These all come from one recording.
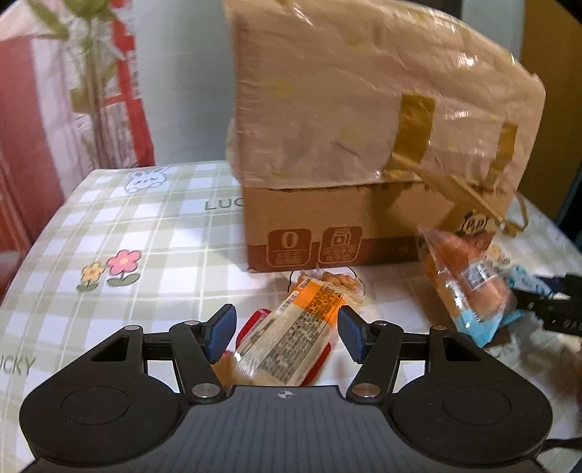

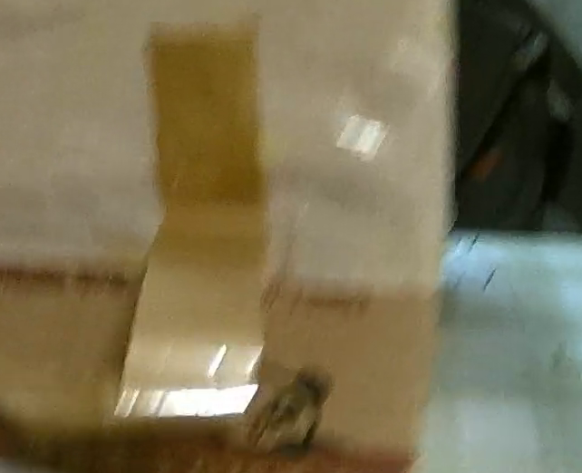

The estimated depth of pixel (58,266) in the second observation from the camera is 7.8 in.
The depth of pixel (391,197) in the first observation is 8.1 in.
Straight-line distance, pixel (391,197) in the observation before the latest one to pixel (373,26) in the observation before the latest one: 5.2 in.
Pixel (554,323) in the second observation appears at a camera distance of 13.6 in.
